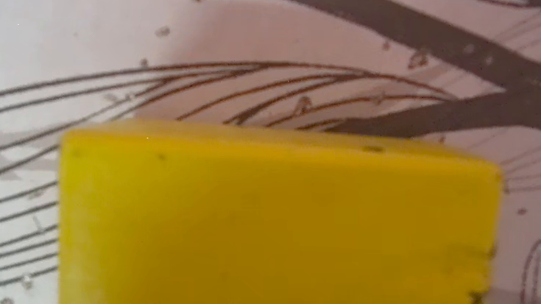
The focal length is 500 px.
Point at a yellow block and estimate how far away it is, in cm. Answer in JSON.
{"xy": [255, 246], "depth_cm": 7.0}
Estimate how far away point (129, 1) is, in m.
0.094
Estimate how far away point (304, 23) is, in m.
0.093
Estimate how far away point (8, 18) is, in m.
0.095
